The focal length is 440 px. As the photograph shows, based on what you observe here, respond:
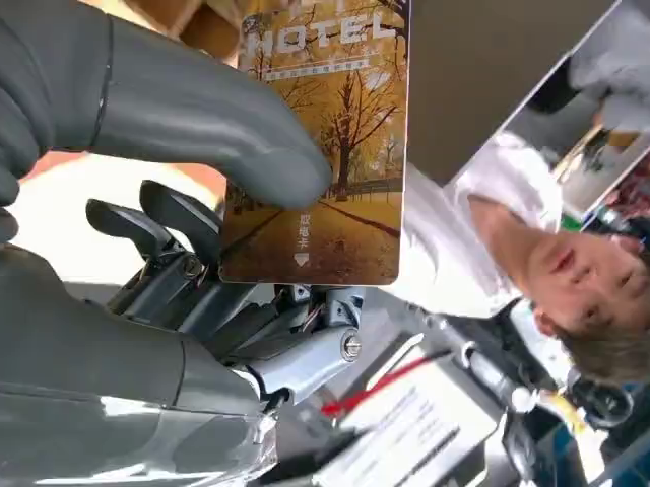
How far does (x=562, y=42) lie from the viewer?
304mm

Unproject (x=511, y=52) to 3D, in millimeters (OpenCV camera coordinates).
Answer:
(137, -141, 323)

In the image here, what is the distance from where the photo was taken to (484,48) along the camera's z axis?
336 millimetres

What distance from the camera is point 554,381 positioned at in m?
1.72

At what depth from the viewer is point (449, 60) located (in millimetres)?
351

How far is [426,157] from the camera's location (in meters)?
0.35

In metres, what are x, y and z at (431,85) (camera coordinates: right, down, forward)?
(0.086, -0.128, 0.357)

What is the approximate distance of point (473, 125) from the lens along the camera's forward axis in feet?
1.08

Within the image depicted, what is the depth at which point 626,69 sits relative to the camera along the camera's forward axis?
188.0 centimetres

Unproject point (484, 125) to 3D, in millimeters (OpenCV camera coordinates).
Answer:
(118, -88, 325)

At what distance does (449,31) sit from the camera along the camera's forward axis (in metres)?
0.36

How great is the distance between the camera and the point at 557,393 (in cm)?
169.8
